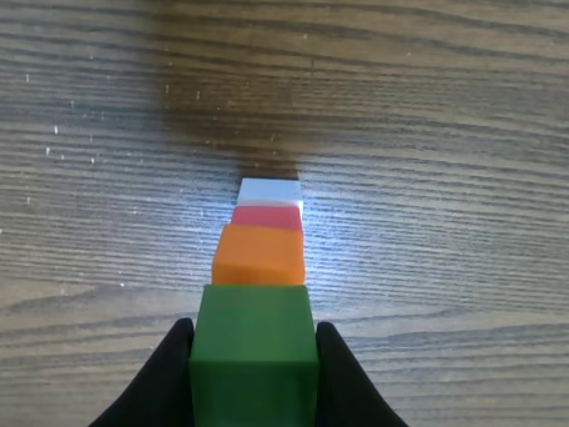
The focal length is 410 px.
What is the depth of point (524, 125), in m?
0.17
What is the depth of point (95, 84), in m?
0.17
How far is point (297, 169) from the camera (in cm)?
18.0
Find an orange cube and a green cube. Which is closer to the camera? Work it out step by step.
Orange cube: at (258, 259), depth ~ 11.5 cm
Green cube: at (252, 365), depth ~ 7.5 cm
Compare the depths: 7.5 < 11.5
Answer: green cube
